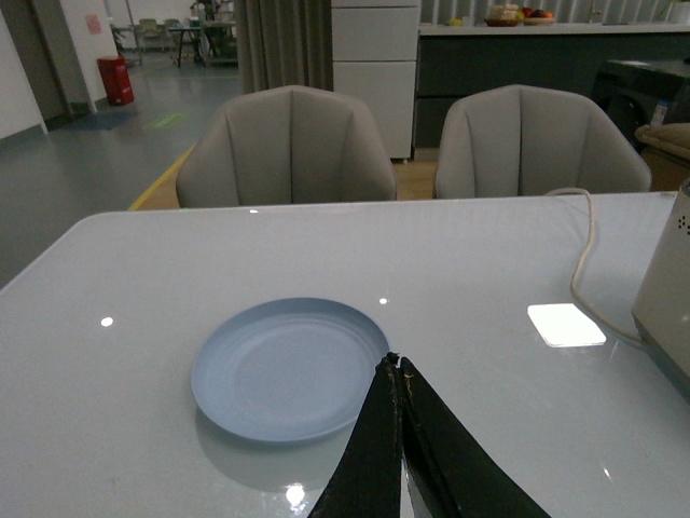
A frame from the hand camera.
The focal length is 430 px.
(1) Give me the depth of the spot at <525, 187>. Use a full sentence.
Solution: The spot at <525, 187> has a depth from the camera of 1001 mm.
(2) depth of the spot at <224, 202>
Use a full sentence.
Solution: The estimated depth of the spot at <224, 202> from the camera is 973 mm.
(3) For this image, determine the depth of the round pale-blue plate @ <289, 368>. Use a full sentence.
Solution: The distance between the lens and the round pale-blue plate @ <289, 368> is 448 mm.
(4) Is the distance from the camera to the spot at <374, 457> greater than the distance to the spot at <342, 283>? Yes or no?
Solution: no
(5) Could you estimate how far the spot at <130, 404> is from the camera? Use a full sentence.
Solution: The camera is separated from the spot at <130, 404> by 417 mm.
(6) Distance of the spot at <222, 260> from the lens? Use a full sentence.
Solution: Looking through the camera, the spot at <222, 260> is about 658 mm away.
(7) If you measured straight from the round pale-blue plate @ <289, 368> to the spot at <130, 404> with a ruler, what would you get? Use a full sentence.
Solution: A straight line from the round pale-blue plate @ <289, 368> to the spot at <130, 404> would be 157 mm long.
